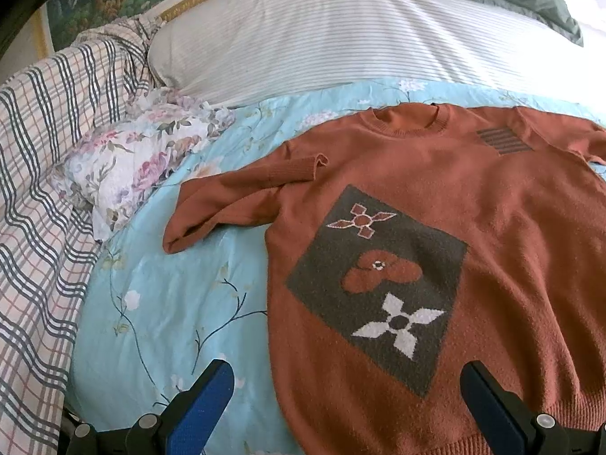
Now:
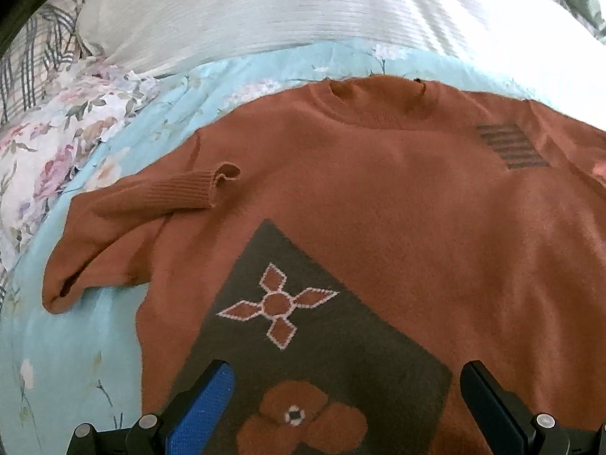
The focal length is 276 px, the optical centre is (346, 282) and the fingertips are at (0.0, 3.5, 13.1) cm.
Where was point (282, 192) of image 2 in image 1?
[356, 171]
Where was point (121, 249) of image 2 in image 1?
[246, 202]
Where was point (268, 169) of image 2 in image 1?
[345, 161]
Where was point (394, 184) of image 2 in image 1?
[423, 166]
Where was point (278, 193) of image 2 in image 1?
[354, 172]
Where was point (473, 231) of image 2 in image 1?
[475, 187]
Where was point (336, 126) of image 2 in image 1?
[382, 137]
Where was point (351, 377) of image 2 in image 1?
[410, 245]
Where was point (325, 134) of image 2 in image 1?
[377, 141]
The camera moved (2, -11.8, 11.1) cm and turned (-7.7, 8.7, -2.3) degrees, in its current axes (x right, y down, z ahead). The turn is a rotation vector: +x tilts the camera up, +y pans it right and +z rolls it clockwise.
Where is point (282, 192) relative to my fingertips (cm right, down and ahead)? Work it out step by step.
In image 1: (356, 171)
Lens distortion: too large to triangulate
Estimated depth ≈ 20.3 cm
Right of the camera ≈ -5.0 cm
Down from the camera ≈ -7.0 cm
Offset = (right, down, depth) − fingertips = (-5.0, -7.0, 20.3) − (0.0, 3.5, 13.1) = (-5.0, -10.5, 7.2) cm
Between the fingers? no
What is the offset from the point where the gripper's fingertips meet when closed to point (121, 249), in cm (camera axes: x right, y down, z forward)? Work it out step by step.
In image 1: (246, 202)
Lens distortion: large, but it has little effect on this depth
With the camera's turn undone = (246, 202) rotated by (7.7, -8.7, 2.3) degrees = (193, 147)
Shift in y = 147 − 249 = -102 px
Pixels from centre = 147 − 282 = -135 px
Depth = (focal length × move down − pixels from centre × move ahead) / shift = (276 × (-11.8) − (-135) × 11.1) / (-102) = (-3256.8 − (-1498.5)) / (-102) = -1758.3 / (-102) = 17.2 cm
Right of the camera ≈ -18.8 cm
Down from the camera ≈ -2.8 cm
Offset = (right, down, depth) − fingertips = (-18.8, -2.8, 17.2) − (0.0, 3.5, 13.1) = (-18.8, -6.3, 4.1) cm
Between the fingers? no
